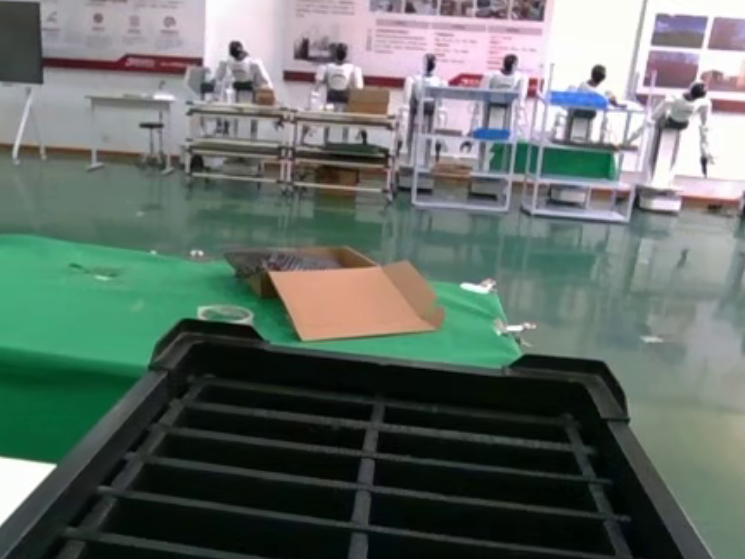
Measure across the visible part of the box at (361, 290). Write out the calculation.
Real size ≈ 27.2 cm
Endpoints: (278, 297), (430, 285)
Size in pixels = √((430 − 278)² + (297 − 285)²) = 152 px
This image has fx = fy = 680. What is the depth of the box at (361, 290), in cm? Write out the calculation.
Depth = focal length × real size / size in pixels = 680 × 27.2 / 152 = 121.7 cm
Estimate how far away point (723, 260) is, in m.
5.274
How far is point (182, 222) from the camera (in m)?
5.149
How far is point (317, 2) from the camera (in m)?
6.614
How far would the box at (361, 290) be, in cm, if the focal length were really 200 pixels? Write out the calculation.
Depth = focal length × real size / size in pixels = 200 × 27.2 / 152 = 35.8 cm
